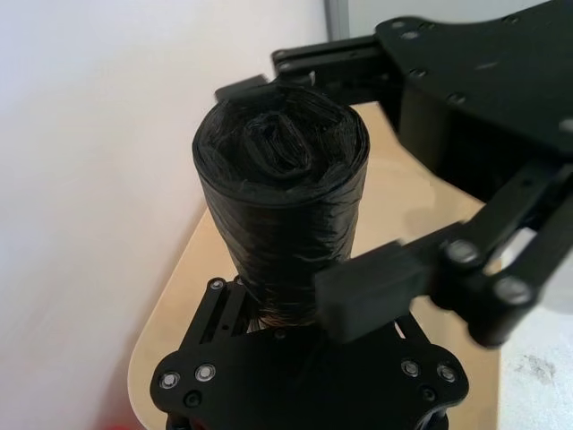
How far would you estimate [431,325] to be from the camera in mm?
298

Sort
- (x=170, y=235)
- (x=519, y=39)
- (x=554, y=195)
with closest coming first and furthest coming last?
(x=554, y=195), (x=519, y=39), (x=170, y=235)

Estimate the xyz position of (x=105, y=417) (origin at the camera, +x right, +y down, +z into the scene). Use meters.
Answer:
(-0.139, 0.156, 0.269)

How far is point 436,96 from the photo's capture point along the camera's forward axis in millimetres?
88

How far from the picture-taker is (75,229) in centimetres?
23.8

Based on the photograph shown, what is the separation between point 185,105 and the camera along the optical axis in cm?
34.0

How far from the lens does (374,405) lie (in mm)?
89

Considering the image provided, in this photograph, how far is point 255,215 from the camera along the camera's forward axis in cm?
8.4

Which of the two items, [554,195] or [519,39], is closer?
[554,195]

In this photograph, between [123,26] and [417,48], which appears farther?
[123,26]

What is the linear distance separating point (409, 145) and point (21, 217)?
0.215 metres

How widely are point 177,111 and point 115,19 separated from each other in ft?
0.299

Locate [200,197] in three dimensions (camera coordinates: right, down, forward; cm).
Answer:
(-9.2, -2.0, 38.0)

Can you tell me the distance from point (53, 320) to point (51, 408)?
0.058 meters

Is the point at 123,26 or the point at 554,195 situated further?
the point at 123,26

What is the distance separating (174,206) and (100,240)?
90 millimetres

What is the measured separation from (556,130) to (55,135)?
0.251 m

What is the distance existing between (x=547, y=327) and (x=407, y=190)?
0.185 metres

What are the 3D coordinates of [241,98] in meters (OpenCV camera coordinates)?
(-0.013, -0.033, 0.100)

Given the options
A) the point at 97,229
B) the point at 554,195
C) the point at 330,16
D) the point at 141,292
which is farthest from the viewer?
the point at 330,16

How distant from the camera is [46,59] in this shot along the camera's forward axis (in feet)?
0.691

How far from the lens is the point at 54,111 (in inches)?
8.57

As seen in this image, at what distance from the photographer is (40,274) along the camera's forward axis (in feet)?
0.706
